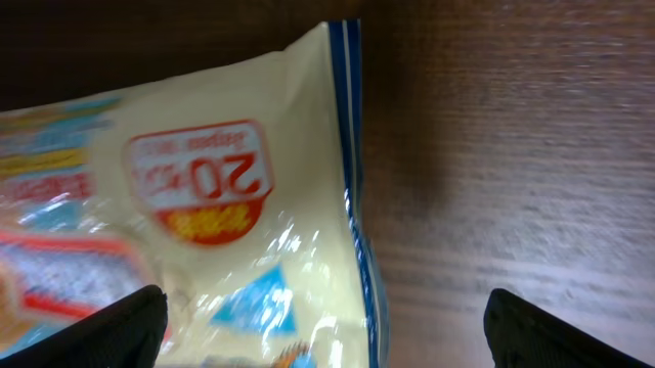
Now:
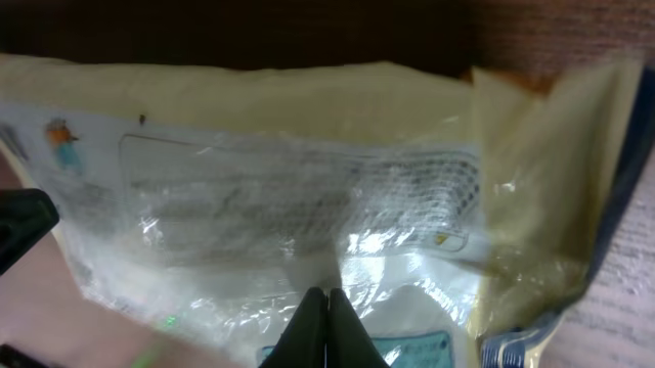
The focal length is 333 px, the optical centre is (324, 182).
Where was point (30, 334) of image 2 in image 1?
out of view
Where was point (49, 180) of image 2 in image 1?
out of view
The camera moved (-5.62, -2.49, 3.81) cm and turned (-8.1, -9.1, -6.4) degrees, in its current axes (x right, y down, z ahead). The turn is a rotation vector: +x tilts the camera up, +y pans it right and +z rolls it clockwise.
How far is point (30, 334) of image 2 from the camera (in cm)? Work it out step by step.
In image 1: out of view, so can't triangulate
Estimated depth ~ 37.8 cm
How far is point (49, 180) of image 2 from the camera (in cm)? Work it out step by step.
In image 1: out of view, so can't triangulate
Estimated depth ~ 13.1 cm
